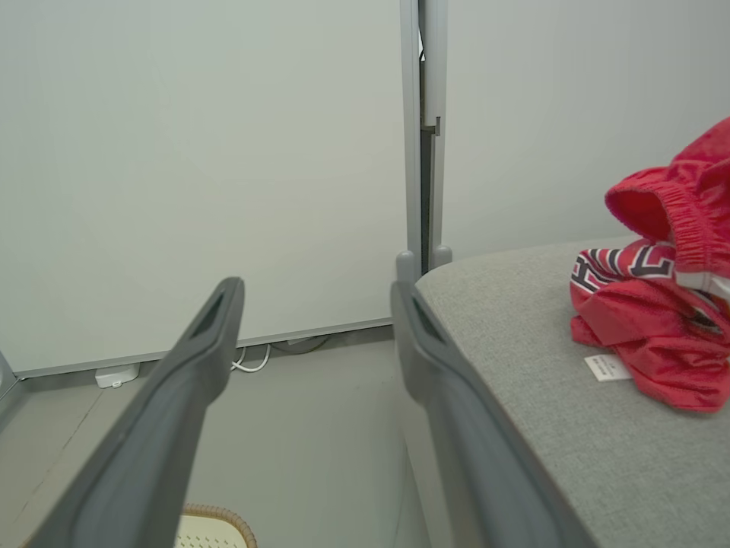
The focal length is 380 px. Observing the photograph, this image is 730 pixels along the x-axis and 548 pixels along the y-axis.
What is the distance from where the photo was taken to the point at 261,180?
67.8 centimetres

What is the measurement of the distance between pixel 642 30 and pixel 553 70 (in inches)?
6.45

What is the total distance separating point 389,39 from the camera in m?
0.62

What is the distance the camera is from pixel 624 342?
0.949 feet

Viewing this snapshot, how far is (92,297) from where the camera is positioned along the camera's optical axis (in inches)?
28.16

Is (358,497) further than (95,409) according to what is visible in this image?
No

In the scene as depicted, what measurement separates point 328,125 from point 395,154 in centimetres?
13.6

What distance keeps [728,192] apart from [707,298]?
6.6cm

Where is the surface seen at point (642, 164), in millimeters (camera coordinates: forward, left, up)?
(785, -551, 217)

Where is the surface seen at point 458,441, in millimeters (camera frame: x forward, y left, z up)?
(66, -16, -29)

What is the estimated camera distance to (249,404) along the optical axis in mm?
756

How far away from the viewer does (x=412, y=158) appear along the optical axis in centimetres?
71.6

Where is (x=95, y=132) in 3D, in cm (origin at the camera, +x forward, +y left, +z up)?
(58.9, 47.0, 24.8)

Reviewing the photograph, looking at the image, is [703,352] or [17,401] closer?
[703,352]

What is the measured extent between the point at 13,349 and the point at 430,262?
3.137 ft

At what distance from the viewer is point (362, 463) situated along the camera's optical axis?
63.1 cm

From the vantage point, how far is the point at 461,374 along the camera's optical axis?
0.08 meters

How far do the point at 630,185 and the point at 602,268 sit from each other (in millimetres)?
66

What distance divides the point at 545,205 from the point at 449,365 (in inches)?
32.20

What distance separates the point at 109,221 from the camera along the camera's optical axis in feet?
2.15

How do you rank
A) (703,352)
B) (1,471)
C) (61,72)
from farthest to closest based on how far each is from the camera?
(1,471)
(61,72)
(703,352)

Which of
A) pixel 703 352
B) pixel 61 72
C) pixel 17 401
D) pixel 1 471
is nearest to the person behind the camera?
pixel 703 352

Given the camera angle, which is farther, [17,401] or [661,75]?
[17,401]
